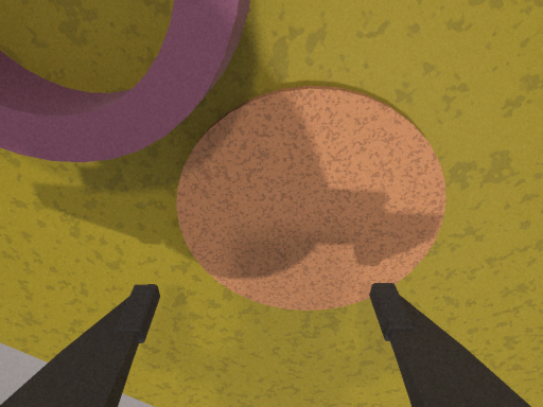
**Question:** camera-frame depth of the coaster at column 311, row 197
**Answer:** 117 millimetres

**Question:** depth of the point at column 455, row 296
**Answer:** 146 millimetres

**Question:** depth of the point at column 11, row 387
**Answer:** 1791 millimetres

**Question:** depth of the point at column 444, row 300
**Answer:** 148 millimetres

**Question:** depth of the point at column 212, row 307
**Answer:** 159 millimetres

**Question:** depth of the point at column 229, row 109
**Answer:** 105 millimetres

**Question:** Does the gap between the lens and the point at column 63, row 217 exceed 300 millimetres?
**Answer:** no

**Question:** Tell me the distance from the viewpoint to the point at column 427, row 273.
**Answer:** 140 millimetres

